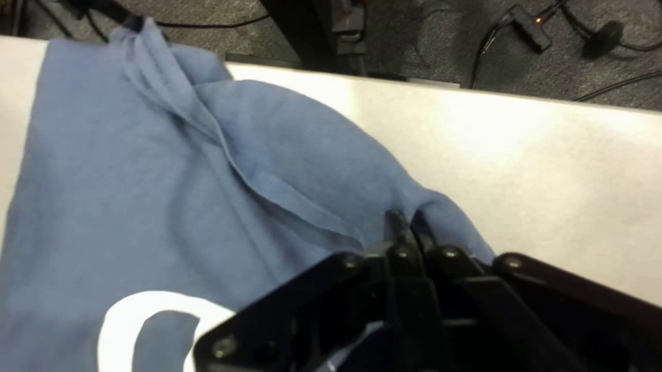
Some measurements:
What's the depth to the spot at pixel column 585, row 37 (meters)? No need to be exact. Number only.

0.96

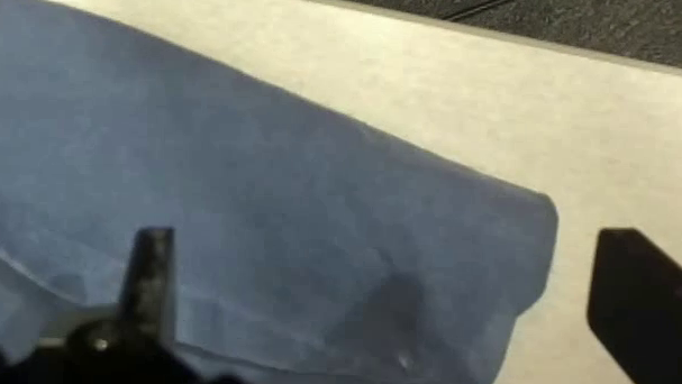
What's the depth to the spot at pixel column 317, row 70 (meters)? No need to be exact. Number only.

0.26

